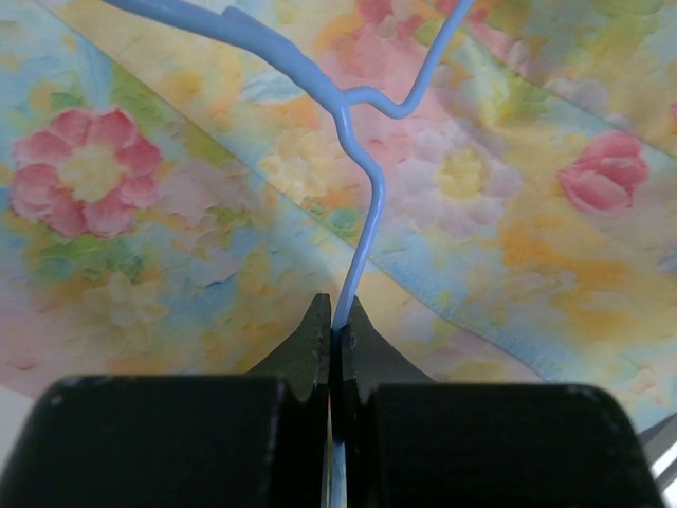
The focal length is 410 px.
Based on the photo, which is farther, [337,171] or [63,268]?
[337,171]

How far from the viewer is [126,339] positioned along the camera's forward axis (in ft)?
0.464

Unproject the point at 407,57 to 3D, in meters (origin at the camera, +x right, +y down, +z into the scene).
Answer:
(0.027, -0.080, 0.167)

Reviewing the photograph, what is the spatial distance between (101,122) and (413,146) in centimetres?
11.4

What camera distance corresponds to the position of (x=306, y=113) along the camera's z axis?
15.8cm

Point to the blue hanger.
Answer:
[368,222]

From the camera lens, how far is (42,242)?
0.133m

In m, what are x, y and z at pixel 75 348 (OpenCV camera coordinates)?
(-0.087, 0.031, 0.136)

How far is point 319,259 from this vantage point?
0.158m

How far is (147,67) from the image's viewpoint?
0.142 metres

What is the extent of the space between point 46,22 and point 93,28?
1.2 cm

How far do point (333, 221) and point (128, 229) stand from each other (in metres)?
0.074

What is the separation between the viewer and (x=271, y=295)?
152 mm

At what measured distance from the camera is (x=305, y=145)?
0.160 meters

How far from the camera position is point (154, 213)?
146 millimetres

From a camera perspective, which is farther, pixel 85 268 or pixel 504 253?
pixel 504 253

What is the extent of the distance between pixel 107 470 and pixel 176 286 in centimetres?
12.3
